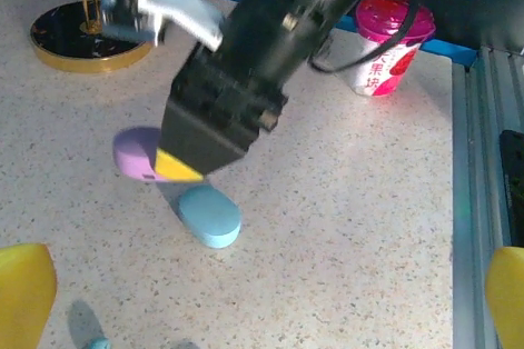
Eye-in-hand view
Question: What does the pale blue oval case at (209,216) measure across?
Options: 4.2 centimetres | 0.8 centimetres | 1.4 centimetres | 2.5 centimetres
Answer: 4.2 centimetres

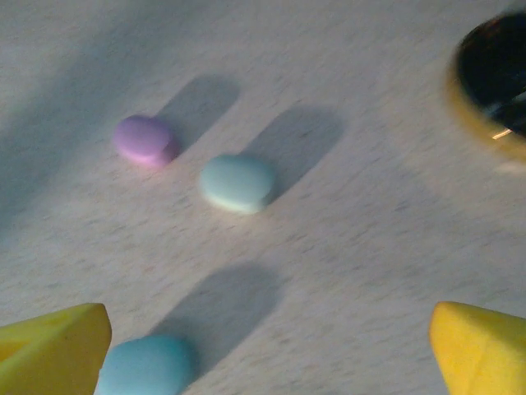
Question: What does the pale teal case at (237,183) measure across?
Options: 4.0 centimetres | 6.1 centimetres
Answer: 6.1 centimetres

